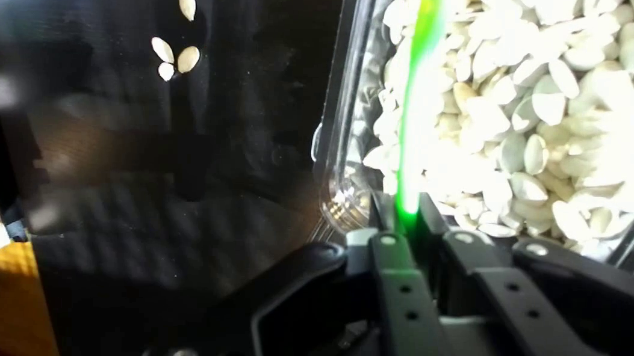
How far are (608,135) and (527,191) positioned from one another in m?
0.040

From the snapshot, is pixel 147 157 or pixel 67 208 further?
pixel 67 208

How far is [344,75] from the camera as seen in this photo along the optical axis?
205mm

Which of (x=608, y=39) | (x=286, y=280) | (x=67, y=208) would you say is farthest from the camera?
(x=67, y=208)

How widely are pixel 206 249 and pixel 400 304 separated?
11.78 inches

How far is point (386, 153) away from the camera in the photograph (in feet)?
0.734

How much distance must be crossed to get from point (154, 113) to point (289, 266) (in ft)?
0.856

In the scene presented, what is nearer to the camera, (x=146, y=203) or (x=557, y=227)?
(x=557, y=227)

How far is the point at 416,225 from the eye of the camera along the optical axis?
152 mm

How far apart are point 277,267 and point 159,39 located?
248 mm

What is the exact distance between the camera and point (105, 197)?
0.403 m

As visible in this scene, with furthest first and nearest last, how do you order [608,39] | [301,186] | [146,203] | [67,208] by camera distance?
1. [67,208]
2. [146,203]
3. [301,186]
4. [608,39]

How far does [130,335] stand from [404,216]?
0.418m

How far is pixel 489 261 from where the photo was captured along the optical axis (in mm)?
115

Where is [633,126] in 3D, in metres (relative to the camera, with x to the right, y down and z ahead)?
(0.118, -0.019, 0.162)

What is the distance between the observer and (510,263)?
119 mm

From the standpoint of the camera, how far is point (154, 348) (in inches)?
3.51

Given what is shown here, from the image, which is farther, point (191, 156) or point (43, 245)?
point (43, 245)

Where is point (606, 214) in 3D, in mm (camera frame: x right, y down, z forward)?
(117, 15, 177)

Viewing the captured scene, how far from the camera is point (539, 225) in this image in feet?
0.647

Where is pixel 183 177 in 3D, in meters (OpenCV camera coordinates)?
(-0.104, -0.001, 0.349)

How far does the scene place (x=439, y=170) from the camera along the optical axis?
0.708ft

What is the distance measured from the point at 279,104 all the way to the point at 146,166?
0.144 m
